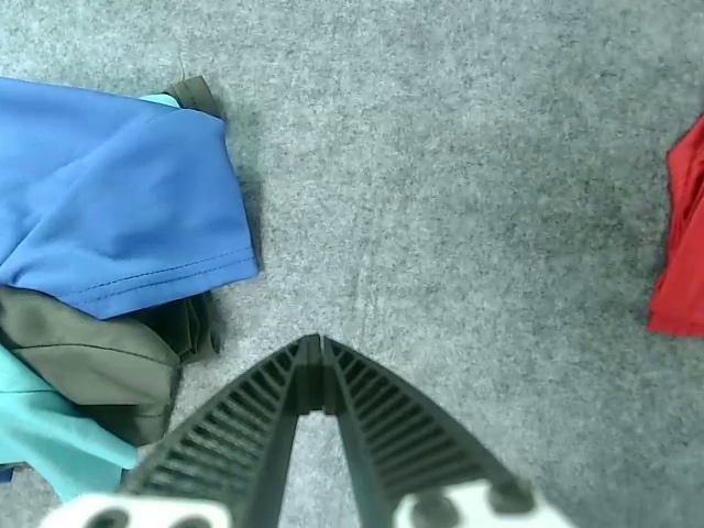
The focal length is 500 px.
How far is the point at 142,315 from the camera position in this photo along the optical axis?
248mm

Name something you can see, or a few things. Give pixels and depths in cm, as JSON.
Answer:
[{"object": "dark shirt", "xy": [99, 363], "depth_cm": 23.5}, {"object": "blue shirt", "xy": [110, 197], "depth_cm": 24.2}, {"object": "teal shirt", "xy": [44, 439], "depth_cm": 24.3}]

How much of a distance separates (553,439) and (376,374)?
0.637ft

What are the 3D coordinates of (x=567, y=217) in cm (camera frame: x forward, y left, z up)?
(26.6, -11.6, 2.5)

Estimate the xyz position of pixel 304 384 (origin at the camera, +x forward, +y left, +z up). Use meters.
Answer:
(0.119, 0.011, -0.029)

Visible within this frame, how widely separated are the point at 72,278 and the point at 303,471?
0.513ft

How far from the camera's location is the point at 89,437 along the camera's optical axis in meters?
0.252

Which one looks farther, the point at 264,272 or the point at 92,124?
the point at 264,272

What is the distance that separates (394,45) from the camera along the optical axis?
27.9cm

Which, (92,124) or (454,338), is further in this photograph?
(454,338)

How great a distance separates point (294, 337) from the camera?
0.919 feet

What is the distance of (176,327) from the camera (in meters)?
0.268

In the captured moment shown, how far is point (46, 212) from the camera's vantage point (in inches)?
9.23

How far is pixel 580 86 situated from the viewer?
0.878 feet

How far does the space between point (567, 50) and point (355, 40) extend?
115 millimetres

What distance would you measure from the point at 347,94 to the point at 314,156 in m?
0.040

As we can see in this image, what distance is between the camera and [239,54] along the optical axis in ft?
0.951
